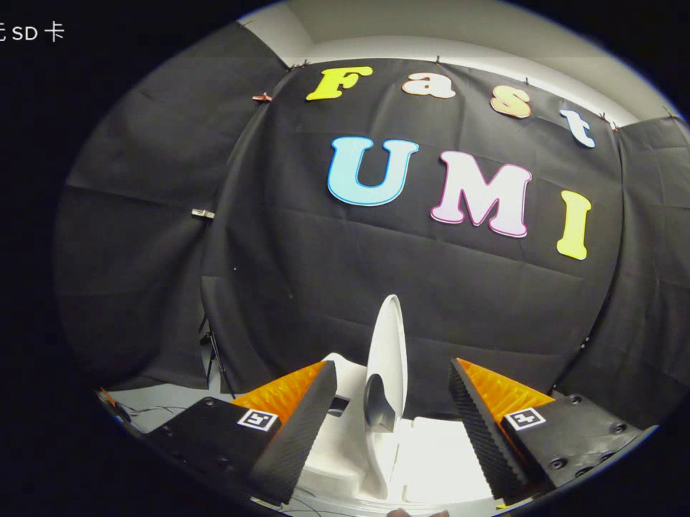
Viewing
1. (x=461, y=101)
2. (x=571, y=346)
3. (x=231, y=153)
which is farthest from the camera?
(x=231, y=153)

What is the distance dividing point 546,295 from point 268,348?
108.9 cm

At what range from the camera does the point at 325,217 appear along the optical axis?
792 millimetres

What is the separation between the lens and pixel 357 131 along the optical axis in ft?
2.58

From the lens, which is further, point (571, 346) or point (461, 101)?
point (461, 101)

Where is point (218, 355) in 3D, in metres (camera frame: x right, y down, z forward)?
(-0.585, 0.465, 0.847)

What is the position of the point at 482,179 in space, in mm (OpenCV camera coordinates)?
(454, -322, 667)

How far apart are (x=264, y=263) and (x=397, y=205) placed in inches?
20.77

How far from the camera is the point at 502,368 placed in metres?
0.62

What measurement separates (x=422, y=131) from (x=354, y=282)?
0.68 meters

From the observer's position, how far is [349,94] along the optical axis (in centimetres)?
82.0

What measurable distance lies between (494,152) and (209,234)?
1173 mm

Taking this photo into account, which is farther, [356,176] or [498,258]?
[356,176]

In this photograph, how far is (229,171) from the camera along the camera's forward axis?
88.8 cm

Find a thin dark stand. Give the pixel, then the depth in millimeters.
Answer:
(214, 355), 894 millimeters

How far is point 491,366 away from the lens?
0.64m

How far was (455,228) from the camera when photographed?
2.254 feet

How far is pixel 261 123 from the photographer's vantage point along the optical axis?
917 mm

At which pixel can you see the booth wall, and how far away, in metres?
[433, 287], 0.699 metres

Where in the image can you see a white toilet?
(426,460)
